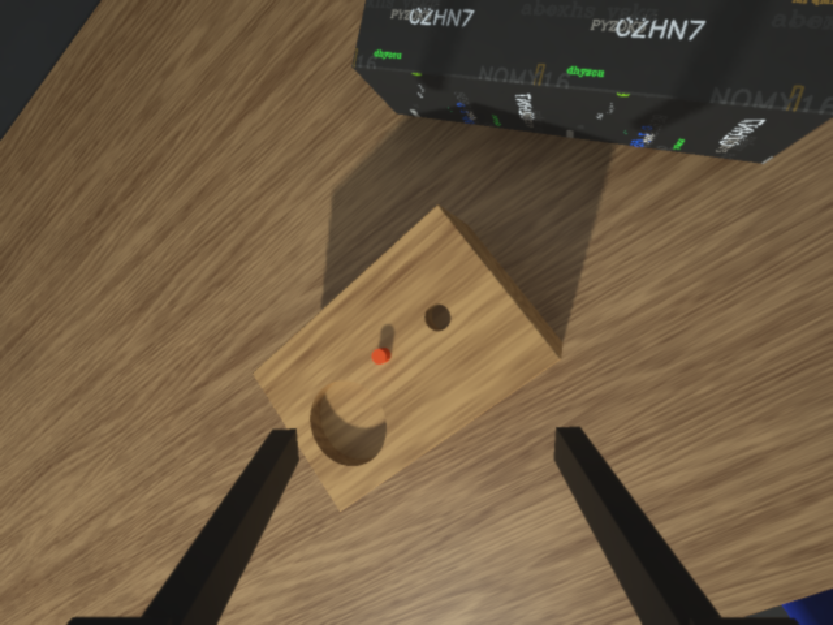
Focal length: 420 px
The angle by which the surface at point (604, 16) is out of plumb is 90°.
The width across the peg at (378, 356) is 0.008 metres.
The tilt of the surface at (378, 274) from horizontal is 0°.
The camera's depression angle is 70°.
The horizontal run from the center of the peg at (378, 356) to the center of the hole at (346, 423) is 0.044 metres.
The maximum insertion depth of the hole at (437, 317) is 0.012 metres.
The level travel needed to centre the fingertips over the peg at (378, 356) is 0.047 metres.
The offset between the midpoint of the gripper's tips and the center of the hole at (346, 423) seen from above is 0.064 metres.
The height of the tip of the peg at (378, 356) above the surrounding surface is 0.007 metres.
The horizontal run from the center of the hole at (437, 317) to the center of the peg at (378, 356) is 0.035 metres.
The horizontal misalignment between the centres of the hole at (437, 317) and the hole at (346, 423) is 0.077 metres.
